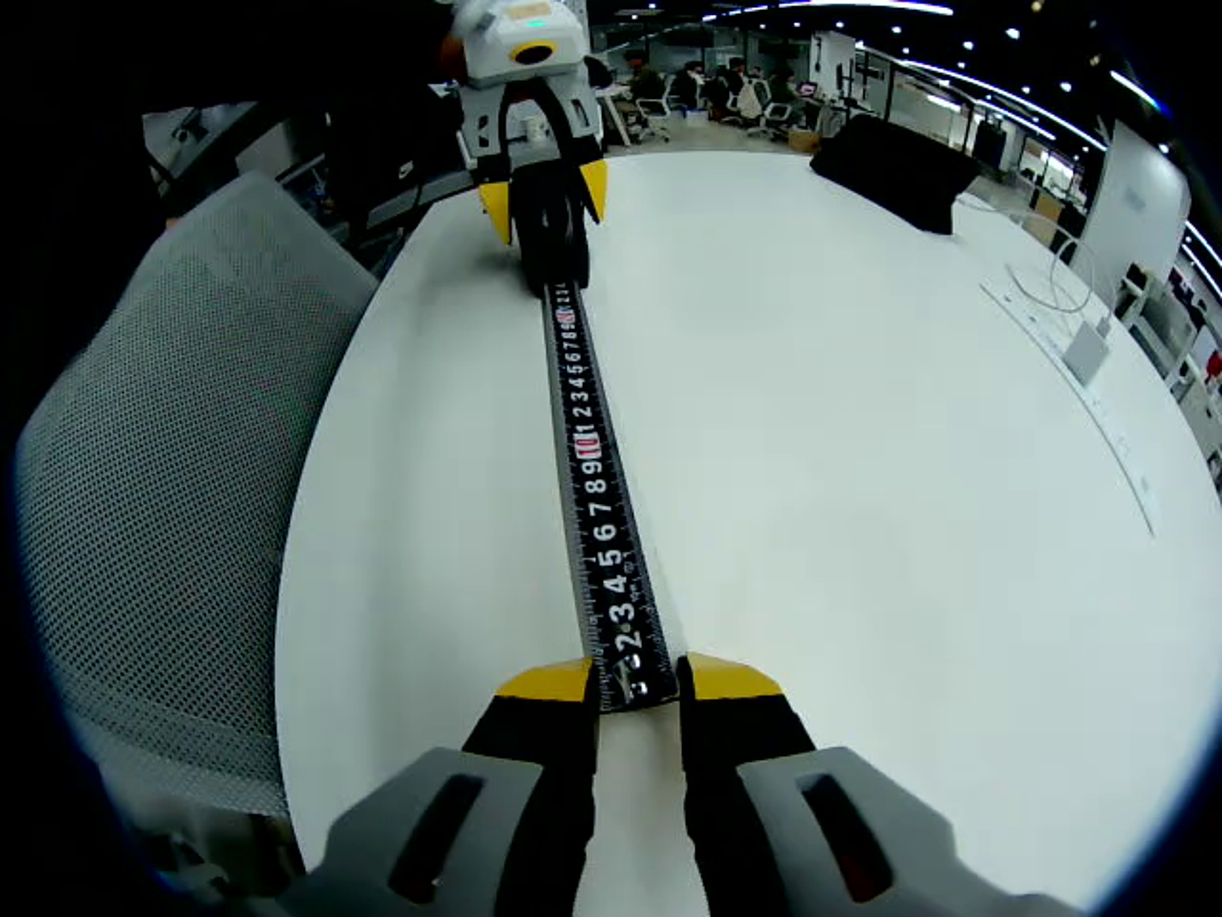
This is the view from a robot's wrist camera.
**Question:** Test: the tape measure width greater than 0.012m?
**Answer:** Yes

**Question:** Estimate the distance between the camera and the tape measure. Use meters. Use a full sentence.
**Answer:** Measured from the camera, the tape measure is 0.125m away.

